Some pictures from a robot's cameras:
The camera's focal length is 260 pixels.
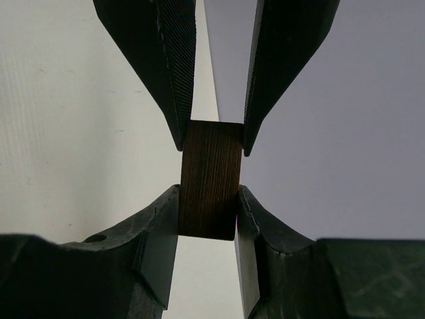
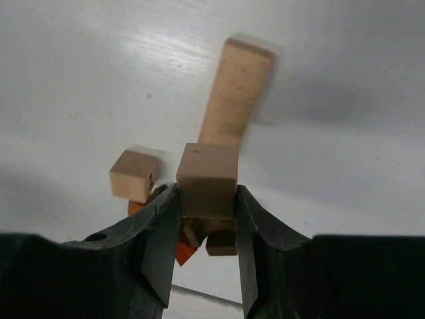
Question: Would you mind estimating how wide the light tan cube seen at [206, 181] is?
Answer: 29 millimeters

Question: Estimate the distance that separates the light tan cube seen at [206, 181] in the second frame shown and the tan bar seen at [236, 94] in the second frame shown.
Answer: 70 millimeters

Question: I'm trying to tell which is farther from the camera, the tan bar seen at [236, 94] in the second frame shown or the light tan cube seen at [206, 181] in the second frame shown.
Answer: the tan bar

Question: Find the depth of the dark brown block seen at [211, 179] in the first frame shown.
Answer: 134 millimeters

